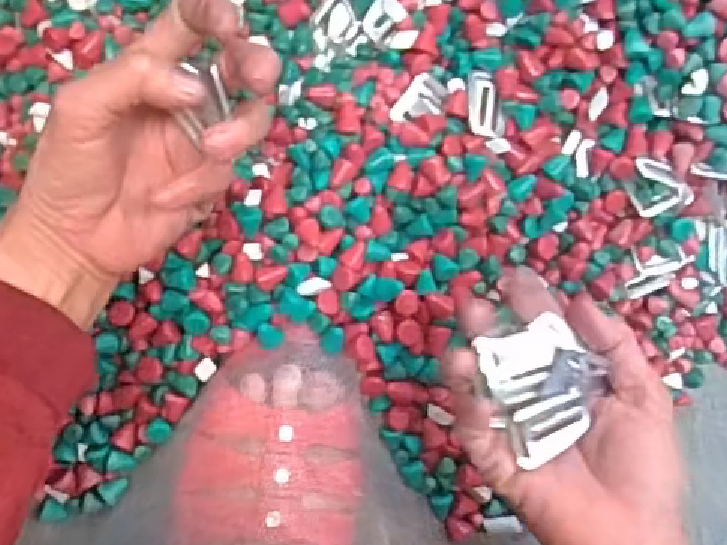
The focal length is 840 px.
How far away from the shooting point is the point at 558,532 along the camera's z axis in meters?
0.352

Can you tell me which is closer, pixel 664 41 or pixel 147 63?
pixel 147 63

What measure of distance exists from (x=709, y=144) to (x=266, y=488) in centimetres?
30.6

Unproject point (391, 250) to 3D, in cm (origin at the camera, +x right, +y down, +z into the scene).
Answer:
(1.7, -1.2, 47.7)

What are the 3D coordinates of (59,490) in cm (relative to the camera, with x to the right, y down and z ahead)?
(-16.9, 12.2, 47.8)

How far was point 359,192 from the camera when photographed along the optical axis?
46.9 cm

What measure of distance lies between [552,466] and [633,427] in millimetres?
40

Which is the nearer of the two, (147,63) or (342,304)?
(147,63)

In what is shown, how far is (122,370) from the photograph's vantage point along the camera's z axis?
47.9cm

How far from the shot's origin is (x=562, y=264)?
48.5cm

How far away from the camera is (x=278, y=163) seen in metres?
0.477

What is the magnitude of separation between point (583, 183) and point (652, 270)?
2.55 inches

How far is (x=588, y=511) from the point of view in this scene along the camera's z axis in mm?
354

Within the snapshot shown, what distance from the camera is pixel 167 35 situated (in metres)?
0.361

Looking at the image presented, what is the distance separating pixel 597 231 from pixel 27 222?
305mm

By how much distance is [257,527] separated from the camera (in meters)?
0.439

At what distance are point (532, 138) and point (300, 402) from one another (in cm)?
19.6

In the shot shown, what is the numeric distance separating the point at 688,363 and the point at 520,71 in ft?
0.661

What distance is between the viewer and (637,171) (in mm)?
465

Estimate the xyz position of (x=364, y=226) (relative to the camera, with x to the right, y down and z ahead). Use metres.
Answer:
(0.002, -0.026, 0.472)
